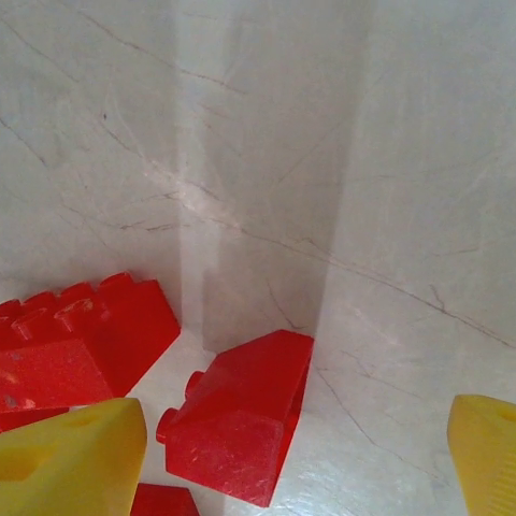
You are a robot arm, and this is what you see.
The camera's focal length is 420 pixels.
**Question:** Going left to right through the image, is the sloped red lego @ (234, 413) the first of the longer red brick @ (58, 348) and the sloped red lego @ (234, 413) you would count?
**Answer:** no

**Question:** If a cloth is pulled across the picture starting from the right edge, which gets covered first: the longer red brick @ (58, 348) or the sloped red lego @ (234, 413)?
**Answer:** the sloped red lego

